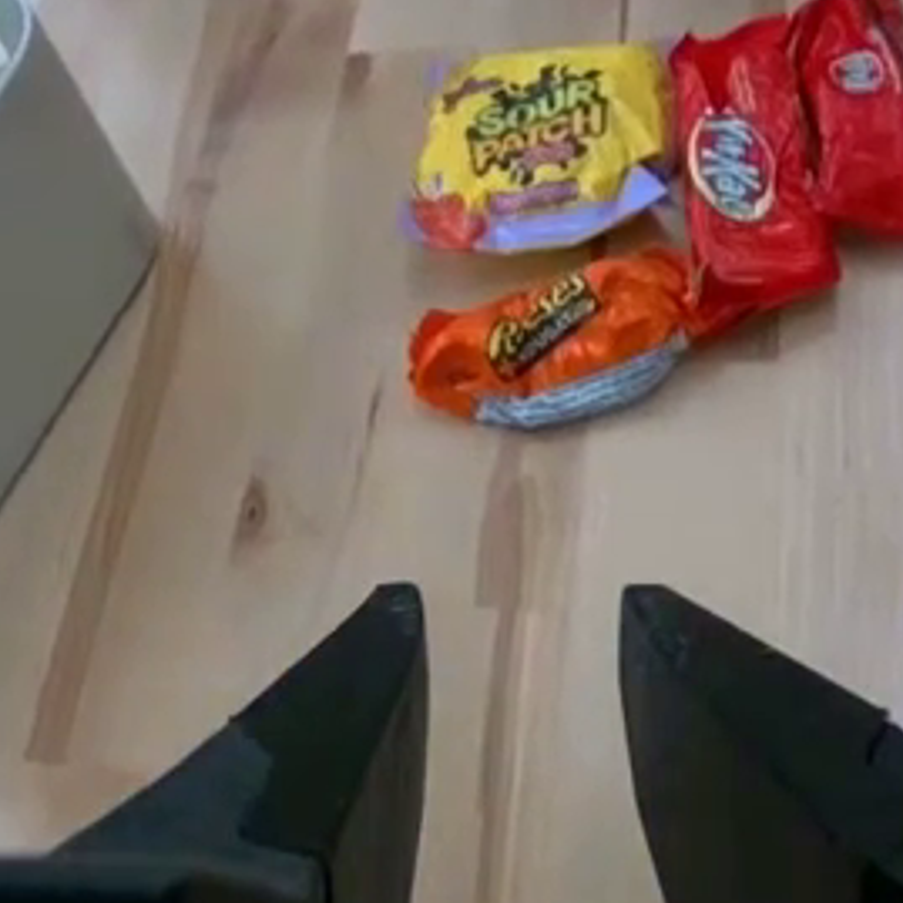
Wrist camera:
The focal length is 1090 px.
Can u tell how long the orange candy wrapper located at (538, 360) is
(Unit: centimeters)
Roughly 6.7 cm.
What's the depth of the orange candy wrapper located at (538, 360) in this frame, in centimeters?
Roughly 25.7 cm.
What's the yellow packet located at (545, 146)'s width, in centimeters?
Roughly 6.6 cm.
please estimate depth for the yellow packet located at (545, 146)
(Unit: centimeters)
Roughly 28.8 cm.
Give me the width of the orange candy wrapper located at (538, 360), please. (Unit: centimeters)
Roughly 3.3 cm.
